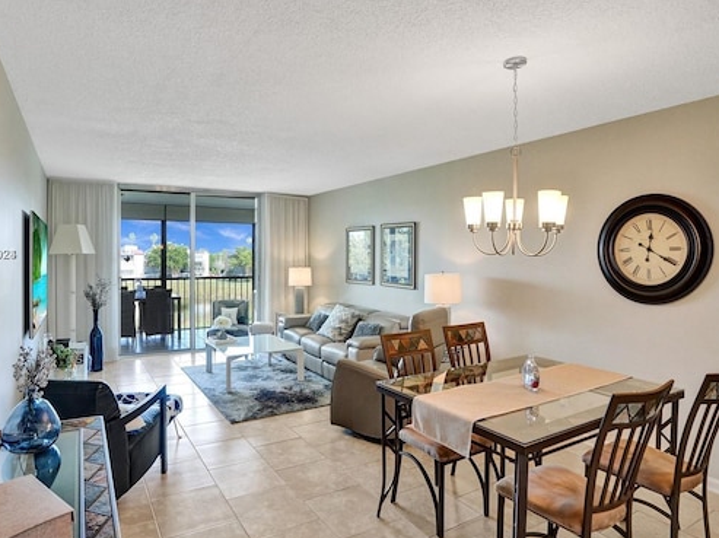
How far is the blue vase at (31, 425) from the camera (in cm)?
151.1
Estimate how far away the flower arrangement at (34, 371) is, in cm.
163.7
